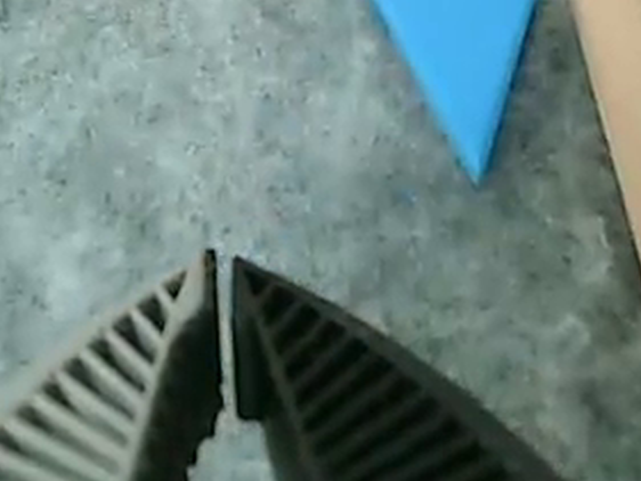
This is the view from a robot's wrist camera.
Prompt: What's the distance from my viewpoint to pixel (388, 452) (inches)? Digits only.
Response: 3.8

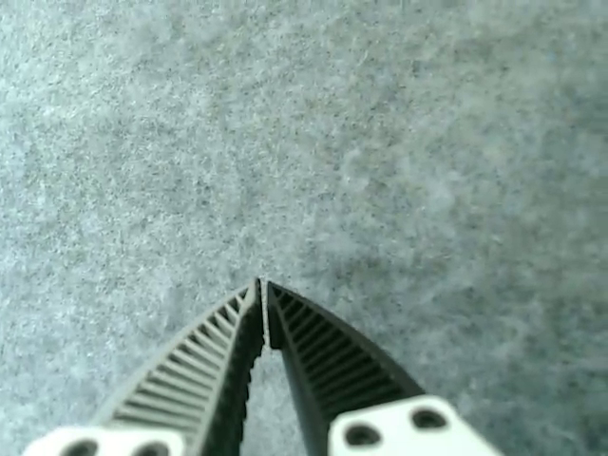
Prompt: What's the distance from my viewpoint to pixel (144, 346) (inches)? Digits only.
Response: 6.9

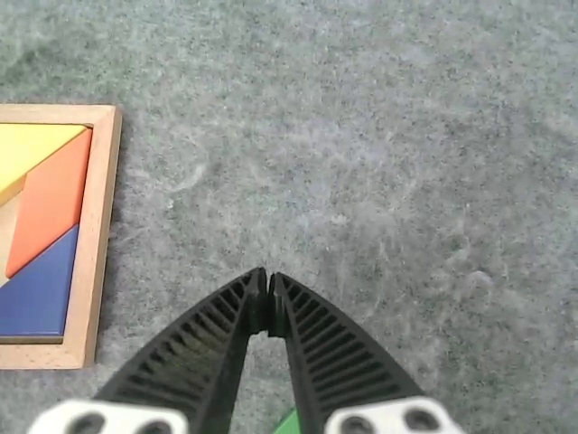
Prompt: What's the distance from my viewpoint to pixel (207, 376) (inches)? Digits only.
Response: 3.3

